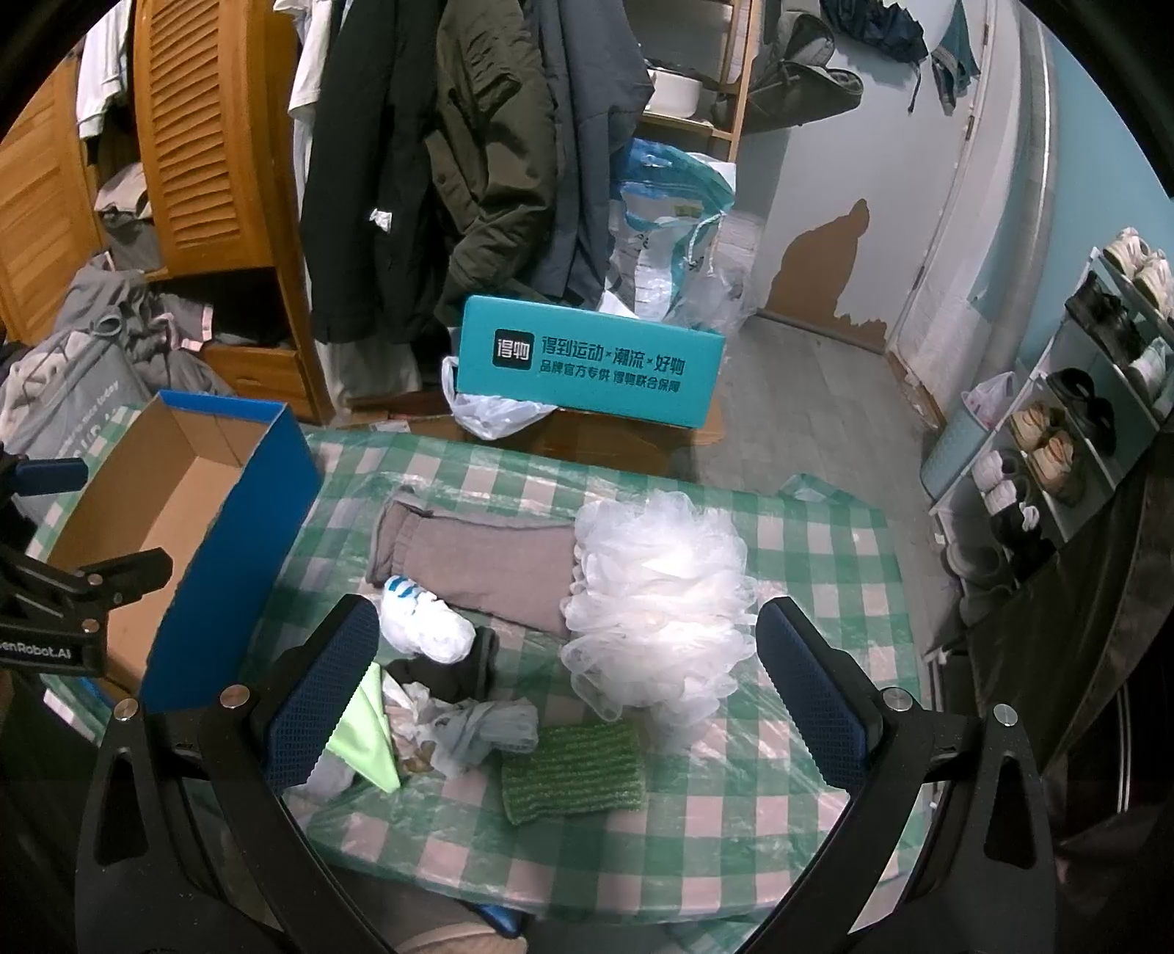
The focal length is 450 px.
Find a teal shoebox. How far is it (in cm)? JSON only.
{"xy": [588, 360], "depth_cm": 56.8}
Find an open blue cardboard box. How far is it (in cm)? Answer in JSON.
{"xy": [243, 514], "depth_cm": 29.8}
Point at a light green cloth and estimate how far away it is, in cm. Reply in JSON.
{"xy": [364, 734], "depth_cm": 25.0}
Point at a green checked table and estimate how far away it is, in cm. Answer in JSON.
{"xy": [808, 808], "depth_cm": 25.4}
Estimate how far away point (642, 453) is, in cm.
69.1
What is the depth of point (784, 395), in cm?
126.4
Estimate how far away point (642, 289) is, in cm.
55.8
